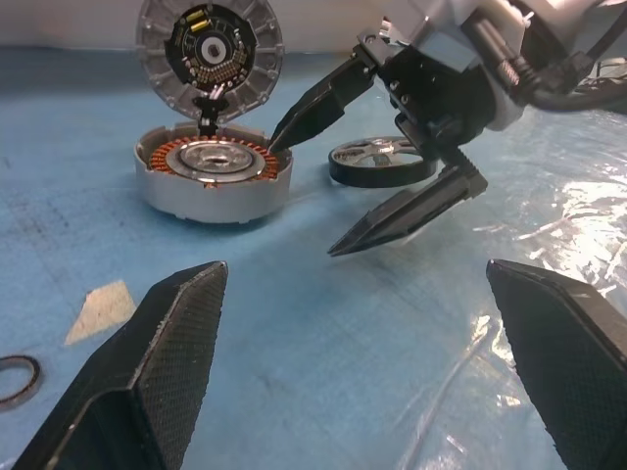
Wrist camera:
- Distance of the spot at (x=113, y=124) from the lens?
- approximately 32.6 centimeters
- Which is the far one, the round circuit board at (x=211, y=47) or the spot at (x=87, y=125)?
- the spot at (x=87, y=125)
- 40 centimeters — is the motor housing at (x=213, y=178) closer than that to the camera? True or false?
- true
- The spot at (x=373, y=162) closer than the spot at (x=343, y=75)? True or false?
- false
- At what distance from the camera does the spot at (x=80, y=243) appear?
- approximately 19.7 centimeters
